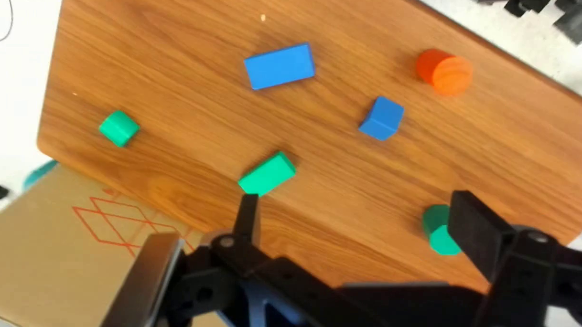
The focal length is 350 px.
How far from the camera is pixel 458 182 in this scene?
0.366 metres

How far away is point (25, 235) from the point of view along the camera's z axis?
352 mm

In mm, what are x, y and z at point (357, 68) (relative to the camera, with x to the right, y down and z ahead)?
(64, -92, 338)

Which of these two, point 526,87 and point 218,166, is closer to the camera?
point 526,87

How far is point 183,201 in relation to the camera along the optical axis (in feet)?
1.398

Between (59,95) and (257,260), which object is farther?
(59,95)

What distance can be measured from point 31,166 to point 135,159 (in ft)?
0.555

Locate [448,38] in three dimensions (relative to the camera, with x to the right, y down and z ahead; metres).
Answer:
(0.144, -0.114, 0.318)

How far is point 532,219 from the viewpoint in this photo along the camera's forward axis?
372 millimetres

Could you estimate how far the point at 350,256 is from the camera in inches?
16.59

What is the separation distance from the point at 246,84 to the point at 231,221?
0.169 metres

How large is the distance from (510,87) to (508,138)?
0.051 meters

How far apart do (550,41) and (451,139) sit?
23.2 centimetres

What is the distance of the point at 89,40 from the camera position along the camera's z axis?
1.194 ft

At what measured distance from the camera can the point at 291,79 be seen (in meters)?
0.328

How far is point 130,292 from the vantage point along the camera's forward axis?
8.8 centimetres
